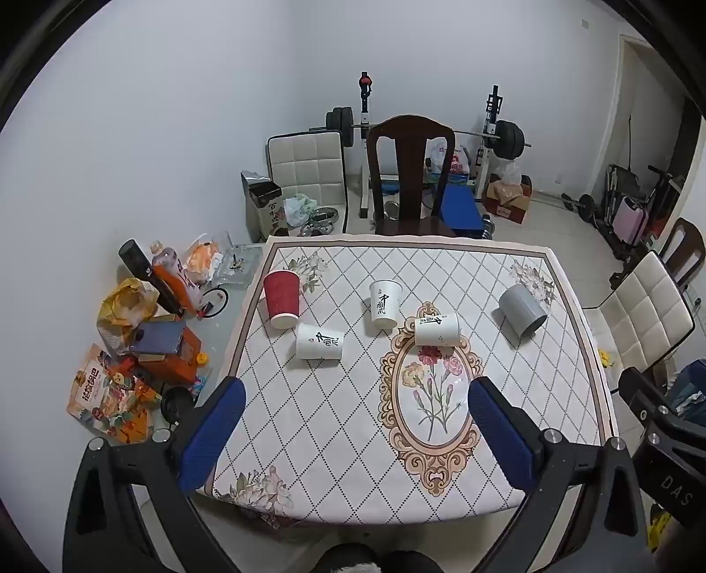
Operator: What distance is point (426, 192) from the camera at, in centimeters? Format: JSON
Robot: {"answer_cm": 174.9}
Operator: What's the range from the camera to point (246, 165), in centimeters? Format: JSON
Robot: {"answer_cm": 103.0}
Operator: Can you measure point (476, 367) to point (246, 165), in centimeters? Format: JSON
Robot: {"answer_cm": 115.7}
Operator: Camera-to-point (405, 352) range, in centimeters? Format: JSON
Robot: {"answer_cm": 52.3}
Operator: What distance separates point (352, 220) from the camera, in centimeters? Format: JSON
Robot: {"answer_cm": 193.1}
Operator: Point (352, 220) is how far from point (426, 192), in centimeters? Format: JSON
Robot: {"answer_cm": 57.3}
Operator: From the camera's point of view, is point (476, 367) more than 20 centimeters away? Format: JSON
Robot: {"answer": true}
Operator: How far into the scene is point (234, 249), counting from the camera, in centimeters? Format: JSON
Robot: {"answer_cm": 72.5}
